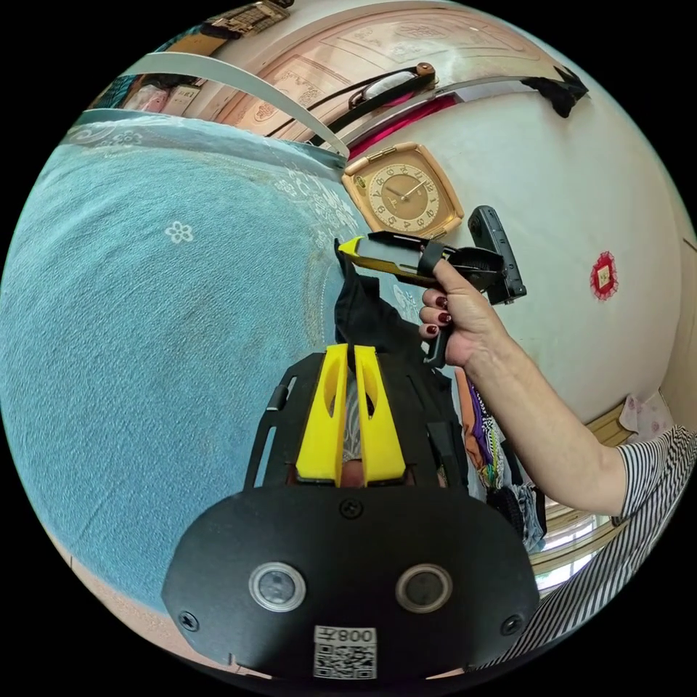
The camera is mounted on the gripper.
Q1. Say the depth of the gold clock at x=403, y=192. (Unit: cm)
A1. 60.5 centimetres

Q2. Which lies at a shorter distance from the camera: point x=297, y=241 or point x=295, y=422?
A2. point x=295, y=422

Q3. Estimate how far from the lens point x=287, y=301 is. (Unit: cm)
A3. 19.1 centimetres

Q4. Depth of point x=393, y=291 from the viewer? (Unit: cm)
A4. 55.6 centimetres

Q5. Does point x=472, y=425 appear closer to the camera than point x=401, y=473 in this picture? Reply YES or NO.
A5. NO

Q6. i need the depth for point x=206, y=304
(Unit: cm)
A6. 12.0 centimetres

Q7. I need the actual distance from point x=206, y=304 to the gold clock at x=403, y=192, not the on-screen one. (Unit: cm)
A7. 80.6 centimetres

